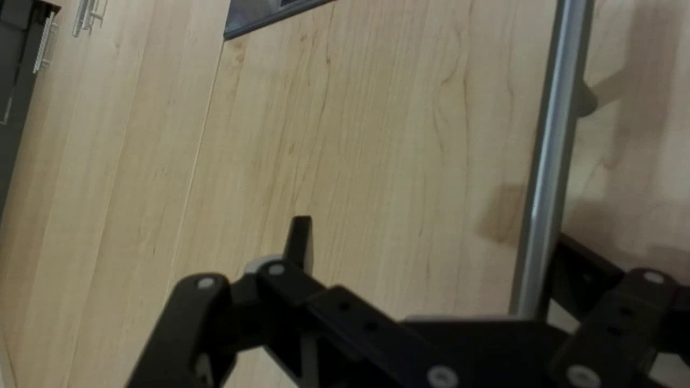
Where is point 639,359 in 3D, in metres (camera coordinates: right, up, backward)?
(0.056, -0.032, -0.076)

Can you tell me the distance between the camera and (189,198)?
388 millimetres

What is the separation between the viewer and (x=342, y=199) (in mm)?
241

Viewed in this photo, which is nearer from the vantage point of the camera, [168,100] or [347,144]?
[347,144]

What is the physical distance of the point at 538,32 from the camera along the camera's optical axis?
0.18m

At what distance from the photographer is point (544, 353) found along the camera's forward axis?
0.09m

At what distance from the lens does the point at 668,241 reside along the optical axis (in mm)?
133

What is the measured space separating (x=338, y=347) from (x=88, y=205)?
2.304 feet

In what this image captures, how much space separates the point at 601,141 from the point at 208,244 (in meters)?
0.30

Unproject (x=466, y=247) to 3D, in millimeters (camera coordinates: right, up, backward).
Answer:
(54, -24, -181)

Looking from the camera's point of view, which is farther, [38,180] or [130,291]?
[38,180]

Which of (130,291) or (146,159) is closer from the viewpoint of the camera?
(130,291)

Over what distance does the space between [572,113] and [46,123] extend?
1.39 meters

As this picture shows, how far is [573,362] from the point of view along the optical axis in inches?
2.86

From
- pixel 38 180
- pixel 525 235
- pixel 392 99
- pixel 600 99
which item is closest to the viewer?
pixel 525 235

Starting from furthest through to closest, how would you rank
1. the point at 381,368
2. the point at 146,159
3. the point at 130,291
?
the point at 146,159 > the point at 130,291 > the point at 381,368

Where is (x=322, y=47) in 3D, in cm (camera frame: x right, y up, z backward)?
(-1.8, 10.6, -28.5)

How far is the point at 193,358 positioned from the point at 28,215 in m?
1.27

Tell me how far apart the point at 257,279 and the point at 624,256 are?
0.415 feet

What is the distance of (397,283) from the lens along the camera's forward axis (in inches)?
7.95

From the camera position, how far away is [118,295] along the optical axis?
472 mm

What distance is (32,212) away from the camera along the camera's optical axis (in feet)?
3.36

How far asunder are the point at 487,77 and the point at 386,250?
0.328 feet
